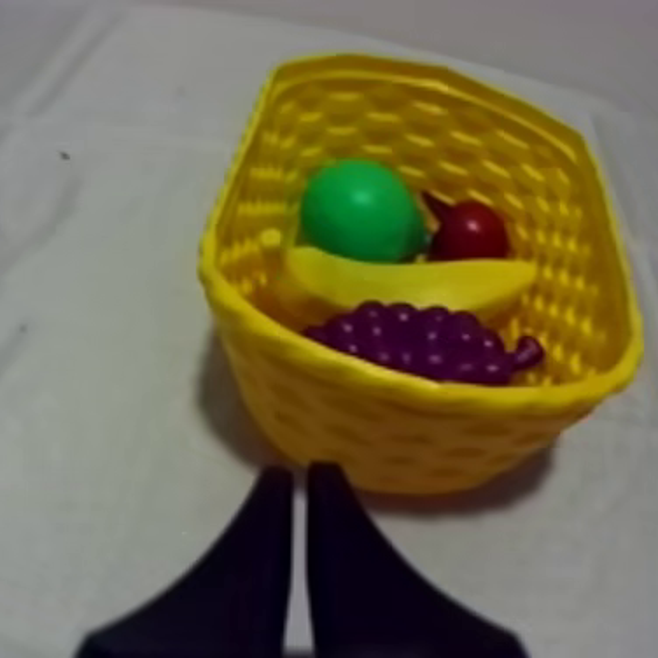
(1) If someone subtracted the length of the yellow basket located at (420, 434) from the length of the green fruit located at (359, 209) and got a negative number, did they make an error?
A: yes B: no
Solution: B
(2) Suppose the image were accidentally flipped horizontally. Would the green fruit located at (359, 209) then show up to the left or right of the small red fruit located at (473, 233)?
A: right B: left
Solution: A
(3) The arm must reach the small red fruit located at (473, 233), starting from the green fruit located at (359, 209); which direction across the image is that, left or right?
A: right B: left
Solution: A
